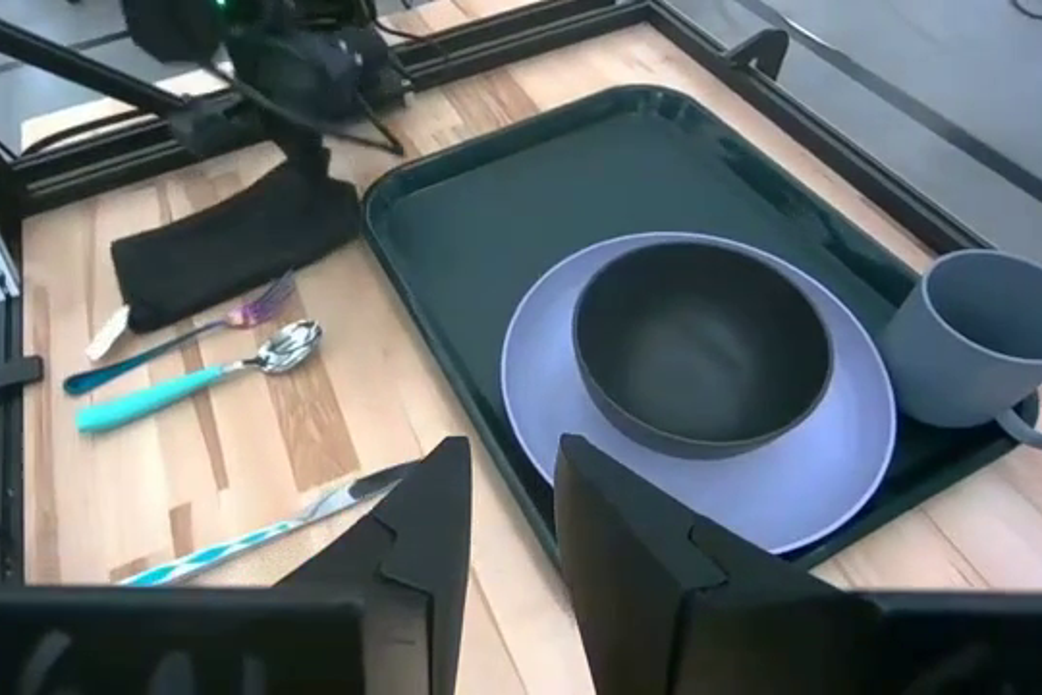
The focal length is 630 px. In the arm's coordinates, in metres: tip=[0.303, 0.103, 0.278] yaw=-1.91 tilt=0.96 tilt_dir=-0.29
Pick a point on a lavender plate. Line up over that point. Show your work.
Lavender plate: at (786, 491)
Where the gripper would land: (509, 683)
Error right in the image ≈ 0.176 m
Error up in the image ≈ 0.102 m
Image right, in the arm's axes = (cos(yaw), sin(yaw)) = (cos(-1.91), sin(-1.91)) = (-0.333, -0.943)
Image up, in the arm's axes = (-sin(yaw), cos(yaw)) = (0.943, -0.333)
Move = error right · image right + error up · image up = 0.176 · (-0.333, -0.943) + 0.102 · (0.943, -0.333) = (0.038, -0.200) m
Target = tip + move = (0.303, 0.103) + (0.038, -0.200) = (0.341, -0.097) m
Distance to move = √(0.038² + (-0.200)²) = 0.204 m
Lined up before moving (within 0.02 m)? 0.204 ≥ 0.02, so no
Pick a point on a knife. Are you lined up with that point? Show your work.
Knife: at (211, 556)
Where the gripper would land: (509, 683)
Error right in the image ≈ -0.187 m
Error up in the image ≈ 0.074 m
Image right, in the arm's axes = (cos(yaw), sin(yaw)) = (cos(-1.91), sin(-1.91)) = (-0.333, -0.943)
Image up, in the arm's axes = (-sin(yaw), cos(yaw)) = (0.943, -0.333)
Move = error right · image right + error up · image up = -0.187 · (-0.333, -0.943) + 0.074 · (0.943, -0.333) = (0.132, 0.152) m
Target = tip + move = (0.303, 0.103) + (0.132, 0.152) = (0.435, 0.255) m
Distance to move = √(0.132² + 0.152²) = 0.201 m
Lined up (within 0.02 m)? 0.201 ≥ 0.02, so no
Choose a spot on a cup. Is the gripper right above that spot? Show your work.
Cup: at (979, 292)
Where the gripper would land: (509, 683)
Error right in the image ≈ 0.305 m
Error up in the image ≈ 0.207 m
Image right, in the arm's axes = (cos(yaw), sin(yaw)) = (cos(-1.91), sin(-1.91)) = (-0.333, -0.943)
Image up, in the arm's axes = (-sin(yaw), cos(yaw)) = (0.943, -0.333)
Move = error right · image right + error up · image up = 0.305 · (-0.333, -0.943) + 0.207 · (0.943, -0.333) = (0.094, -0.357) m
Target = tip + move = (0.303, 0.103) + (0.094, -0.357) = (0.397, -0.254) m
Distance to move = √(0.094² + (-0.357)²) = 0.369 m
Lined up (within 0.02 m)? 0.369 ≥ 0.02, so no
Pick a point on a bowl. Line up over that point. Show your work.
Bowl: at (701, 331)
Where the gripper would land: (509, 683)
Error right in the image ≈ 0.142 m
Error up in the image ≈ 0.209 m
Image right, in the arm's axes = (cos(yaw), sin(yaw)) = (cos(-1.91), sin(-1.91)) = (-0.333, -0.943)
Image up, in the arm's axes = (-sin(yaw), cos(yaw)) = (0.943, -0.333)
Move = error right · image right + error up · image up = 0.142 · (-0.333, -0.943) + 0.209 · (0.943, -0.333) = (0.150, -0.204) m
Target = tip + move = (0.303, 0.103) + (0.150, -0.204) = (0.453, -0.101) m
Distance to move = √(0.150² + (-0.204)²) = 0.253 m
Lined up before moving (within 0.02 m)? 0.253 ≥ 0.02, so no
